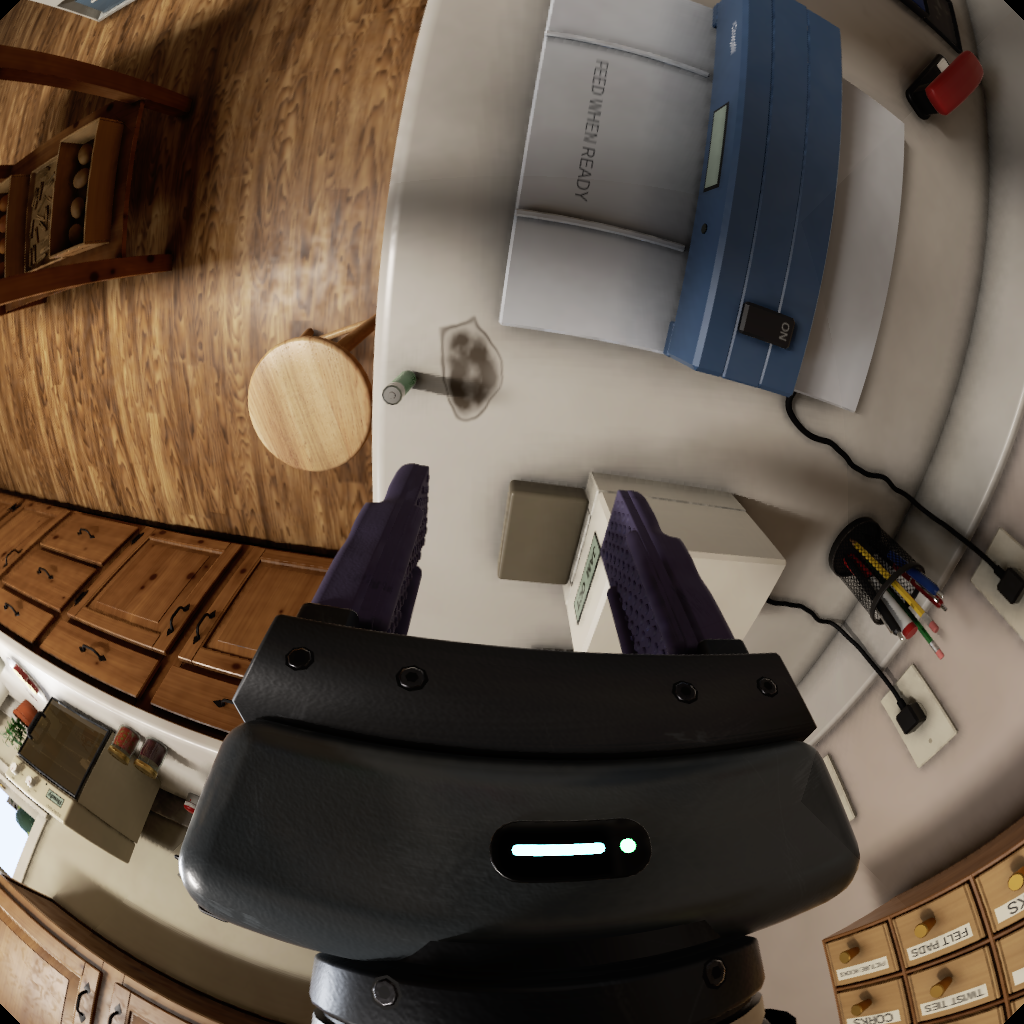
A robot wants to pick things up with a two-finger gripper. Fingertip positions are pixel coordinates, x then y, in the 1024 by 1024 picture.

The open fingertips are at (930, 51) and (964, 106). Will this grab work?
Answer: Yes

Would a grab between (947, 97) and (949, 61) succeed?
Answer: No

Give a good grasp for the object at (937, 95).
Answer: [[925, 49], [965, 112]]

